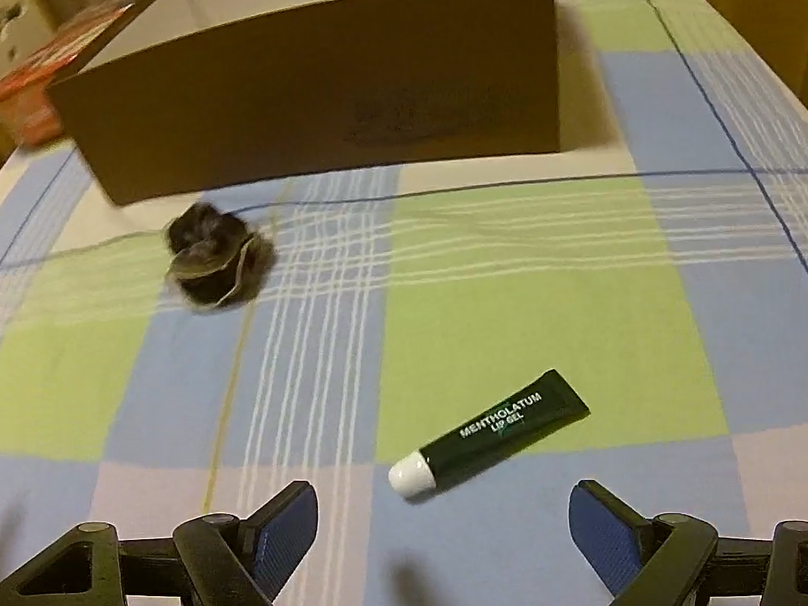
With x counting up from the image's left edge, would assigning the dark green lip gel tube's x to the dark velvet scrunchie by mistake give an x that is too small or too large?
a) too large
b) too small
a
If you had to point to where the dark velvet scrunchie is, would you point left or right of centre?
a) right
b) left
b
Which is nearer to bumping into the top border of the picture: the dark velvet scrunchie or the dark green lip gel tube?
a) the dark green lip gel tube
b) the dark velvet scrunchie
b
